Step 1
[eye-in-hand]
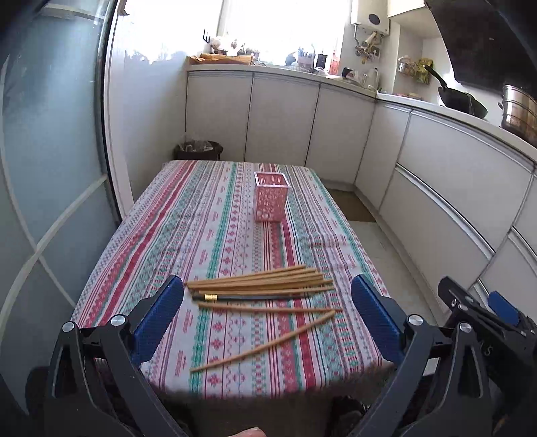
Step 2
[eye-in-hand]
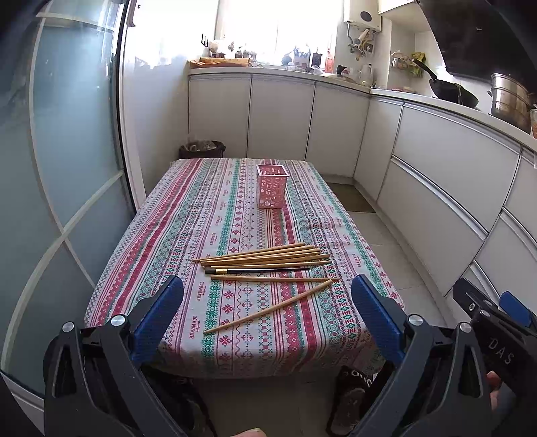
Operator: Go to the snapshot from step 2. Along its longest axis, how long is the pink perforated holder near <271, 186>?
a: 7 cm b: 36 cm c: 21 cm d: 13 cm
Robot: d: 13 cm
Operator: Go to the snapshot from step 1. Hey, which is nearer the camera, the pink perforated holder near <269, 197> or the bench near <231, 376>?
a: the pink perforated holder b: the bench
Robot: b: the bench
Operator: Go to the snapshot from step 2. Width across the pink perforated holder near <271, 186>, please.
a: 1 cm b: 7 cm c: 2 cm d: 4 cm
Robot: b: 7 cm
